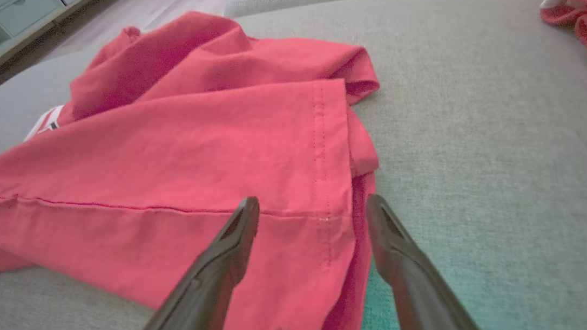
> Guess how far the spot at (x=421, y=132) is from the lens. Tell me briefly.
In camera coordinates, the spot at (x=421, y=132) has a depth of 0.158m.
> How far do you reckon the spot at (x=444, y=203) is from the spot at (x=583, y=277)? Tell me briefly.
From the spot at (x=444, y=203) to the spot at (x=583, y=277) it is 0.063m.
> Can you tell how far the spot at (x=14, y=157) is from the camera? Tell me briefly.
The spot at (x=14, y=157) appears at a camera distance of 0.171m.
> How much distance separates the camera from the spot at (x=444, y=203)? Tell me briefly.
The z-distance from the camera to the spot at (x=444, y=203) is 0.130m.
